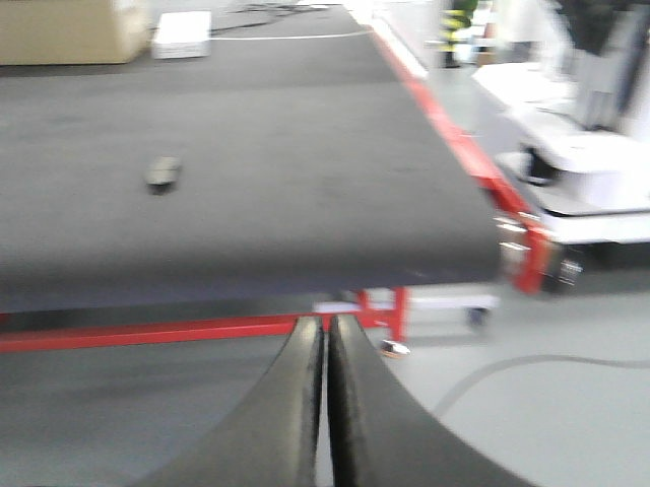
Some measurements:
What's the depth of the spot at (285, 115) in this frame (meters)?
I'd estimate 1.02 m.

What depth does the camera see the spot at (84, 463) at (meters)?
The camera is 1.25 m from the spot at (84, 463).

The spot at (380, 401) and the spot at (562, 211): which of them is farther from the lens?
It's the spot at (562, 211).

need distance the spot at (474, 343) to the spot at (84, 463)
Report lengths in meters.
Somewhere around 1.14 m.

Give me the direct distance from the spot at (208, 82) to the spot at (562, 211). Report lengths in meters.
Roughly 1.17 m in a straight line.

